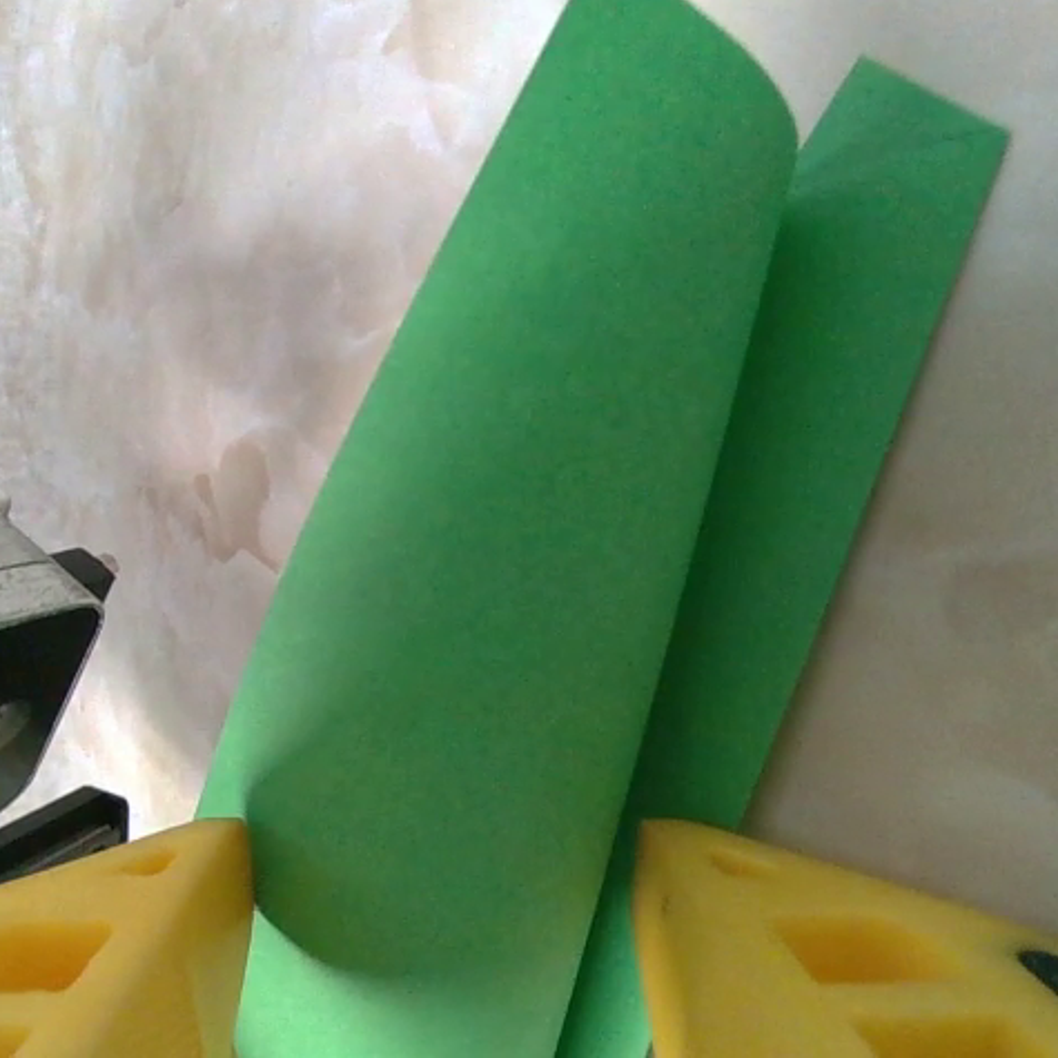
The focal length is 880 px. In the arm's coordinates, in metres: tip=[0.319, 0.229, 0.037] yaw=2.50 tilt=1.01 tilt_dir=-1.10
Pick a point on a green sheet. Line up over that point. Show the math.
Green sheet: pixel (426, 762)
Spot straight below the gripper: (445, 864)
Error right in the image ~ 0.010 m (measured parallel to the ground, though from here the point appears left of the landing spot)
Error up in the image ~ 0.015 m
Image right, in the arm's axes = (cos(yaw), sin(yaw)) = (cos(2.50), sin(2.50)) = (-0.801, 0.598)
Image up, in the arm's axes = (-sin(yaw), cos(yaw)) = (-0.598, -0.801)
Move = error right * image right + error up * image up = 0.010 * (-0.801, 0.598) + 0.015 * (-0.598, -0.801) = (-0.017, -0.006) m
New position = tip + move = (0.319, 0.229) + (-0.017, -0.006) = (0.302, 0.223) m
Length of the move = sqrt((-0.017)**2 + (-0.006)**2) = 0.018 m
Already lined up (within 0.02 m)? 0.018 < 0.02, so yes
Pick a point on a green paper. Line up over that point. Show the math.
Green paper: pixel (896, 168)
Spot straight below the gripper: (445, 864)
Error right in the image ~ 0.034 m
Error up in the image ~ 0.068 m
Image right, in the arm's axes = (cos(yaw), sin(yaw)) = (cos(2.50), sin(2.50)) = (-0.801, 0.598)
Image up, in the arm's axes = (-sin(yaw), cos(yaw)) = (-0.598, -0.801)
Move = error right * image right + error up * image up = 0.034 * (-0.801, 0.598) + 0.068 * (-0.598, -0.801) = (-0.068, -0.034) m
New position = tip + move = (0.319, 0.229) + (-0.068, -0.034) = (0.251, 0.195) m
Length of the move = sqrt((-0.068)**2 + (-0.034)**2) = 0.076 m
Already lined up (within 0.02 m)? 0.076 >= 0.02, so no
